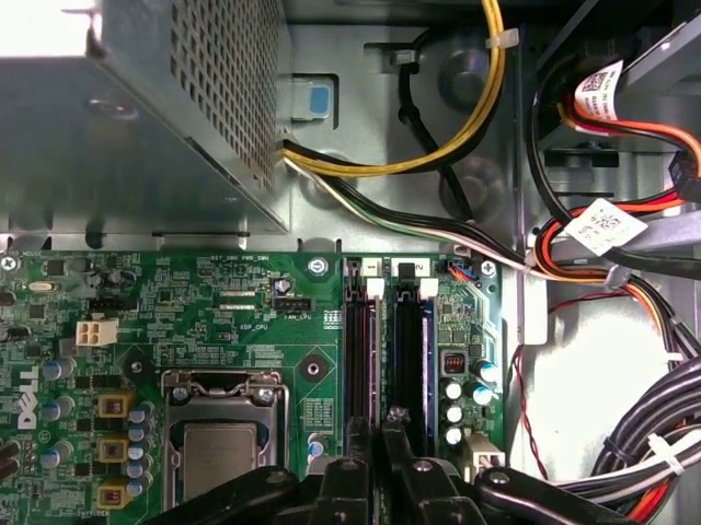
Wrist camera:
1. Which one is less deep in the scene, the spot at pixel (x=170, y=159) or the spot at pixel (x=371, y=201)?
the spot at pixel (x=170, y=159)
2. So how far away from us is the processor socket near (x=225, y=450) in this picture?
17.7 cm
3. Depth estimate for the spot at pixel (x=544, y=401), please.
19.8 cm
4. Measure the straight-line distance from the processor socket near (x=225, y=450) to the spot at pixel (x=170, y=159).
13.5 cm
